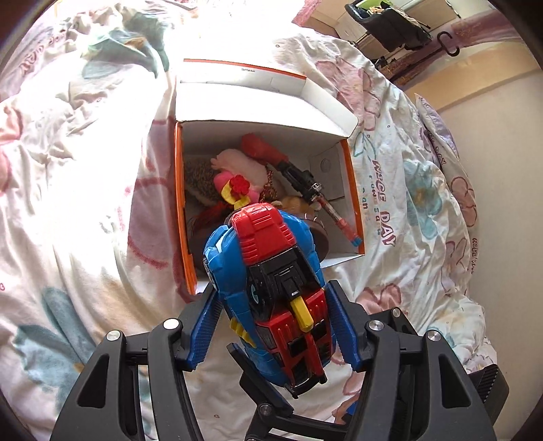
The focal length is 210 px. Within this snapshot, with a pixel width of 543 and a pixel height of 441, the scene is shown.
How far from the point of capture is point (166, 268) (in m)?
0.234

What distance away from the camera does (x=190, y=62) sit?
0.232 meters

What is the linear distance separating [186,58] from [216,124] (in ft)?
0.586

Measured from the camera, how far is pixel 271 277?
0.289ft

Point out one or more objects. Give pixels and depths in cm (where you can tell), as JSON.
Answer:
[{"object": "open orange cardboard box", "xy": [181, 216], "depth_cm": 17.8}, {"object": "plush doll", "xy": [237, 176], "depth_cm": 21.8}, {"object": "flowered bedding", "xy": [85, 210]}, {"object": "red-and-black rod-shaped toy", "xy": [305, 180], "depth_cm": 26.3}, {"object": "blue-and-red toy car", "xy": [271, 291], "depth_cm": 8.7}]

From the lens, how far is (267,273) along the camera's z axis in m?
0.088

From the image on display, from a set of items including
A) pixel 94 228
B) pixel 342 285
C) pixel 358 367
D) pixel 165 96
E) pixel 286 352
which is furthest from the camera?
pixel 342 285

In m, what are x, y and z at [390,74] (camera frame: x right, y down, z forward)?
(0.982, -1.283, 1.166)

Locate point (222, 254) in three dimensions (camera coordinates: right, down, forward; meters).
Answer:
(-0.022, 0.011, 0.090)

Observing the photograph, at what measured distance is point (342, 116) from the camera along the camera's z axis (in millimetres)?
271

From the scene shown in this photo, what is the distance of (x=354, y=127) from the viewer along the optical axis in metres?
0.255

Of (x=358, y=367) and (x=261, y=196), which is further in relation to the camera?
(x=261, y=196)

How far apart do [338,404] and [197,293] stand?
1.293 ft

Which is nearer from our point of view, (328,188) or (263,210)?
(263,210)

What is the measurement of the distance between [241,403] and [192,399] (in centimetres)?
7.5

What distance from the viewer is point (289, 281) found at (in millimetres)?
89

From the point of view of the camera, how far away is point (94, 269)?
187 millimetres

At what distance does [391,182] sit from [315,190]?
0.971 ft
